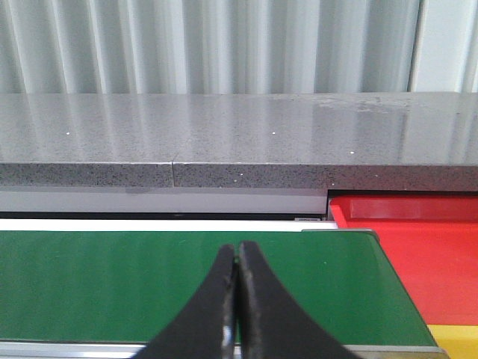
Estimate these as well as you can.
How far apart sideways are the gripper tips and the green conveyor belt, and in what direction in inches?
5.6 to the left
